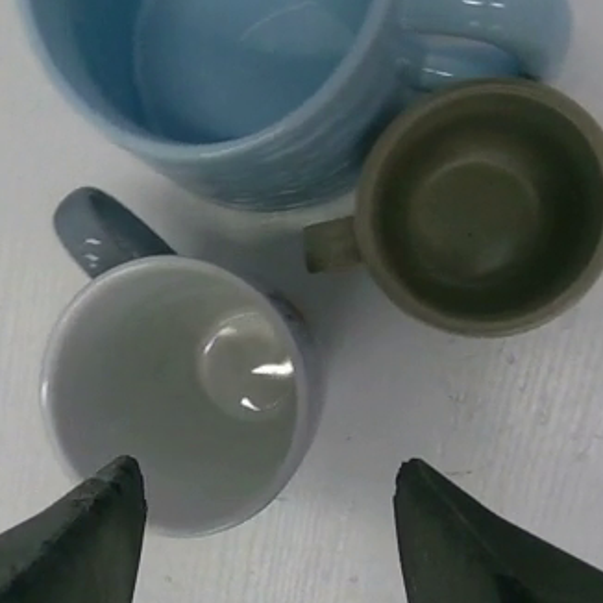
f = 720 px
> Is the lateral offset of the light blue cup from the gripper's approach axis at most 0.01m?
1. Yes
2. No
2
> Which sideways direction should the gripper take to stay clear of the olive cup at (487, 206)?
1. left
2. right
1
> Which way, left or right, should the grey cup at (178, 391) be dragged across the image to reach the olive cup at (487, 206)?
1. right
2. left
1
